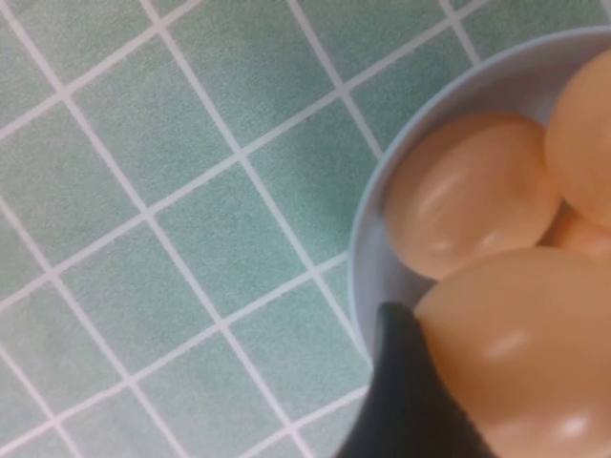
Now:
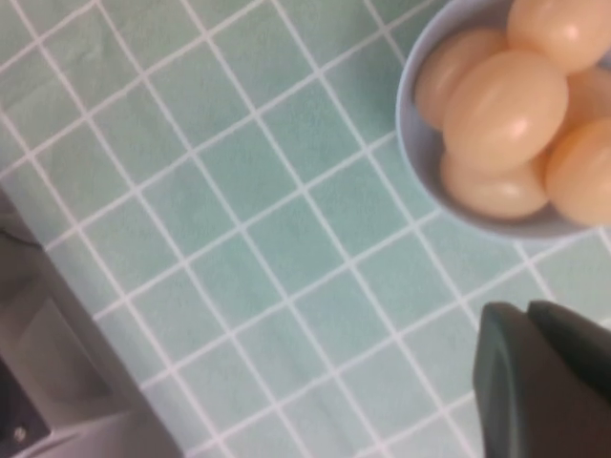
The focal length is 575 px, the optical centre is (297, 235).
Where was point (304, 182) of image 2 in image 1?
[222, 317]
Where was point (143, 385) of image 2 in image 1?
out of view
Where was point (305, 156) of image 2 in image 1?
[223, 281]
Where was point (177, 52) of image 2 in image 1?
[19, 125]
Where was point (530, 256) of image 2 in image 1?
hidden
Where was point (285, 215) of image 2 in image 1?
[197, 361]
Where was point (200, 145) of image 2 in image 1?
[64, 262]
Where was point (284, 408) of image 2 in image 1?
out of view
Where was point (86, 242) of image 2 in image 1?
out of view
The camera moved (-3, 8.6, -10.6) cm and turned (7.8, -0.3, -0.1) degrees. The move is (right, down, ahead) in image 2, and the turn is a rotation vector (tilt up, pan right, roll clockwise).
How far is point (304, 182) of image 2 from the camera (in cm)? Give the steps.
Same point in image 1: (222, 317)
Lens distortion: small
With the camera's turn undone = (222, 317) rotated by (-7.8, 0.3, 0.1) degrees = (223, 399)
Shift in y = 399 − 182 = 217 px
Pixels from centre = 399 − 235 = 164 px
Depth = (focal length × move down − pixels from centre × move ahead) ÷ shift = (575 × 8.6 − 164 × (-10.6)) ÷ 217 = (4945 − (-1738.4)) ÷ 217 = 6683.4 ÷ 217 = 30.8 cm
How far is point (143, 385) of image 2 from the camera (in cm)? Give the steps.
Same point in image 1: out of view, so can't triangulate
Depth ≈ 32.9 cm
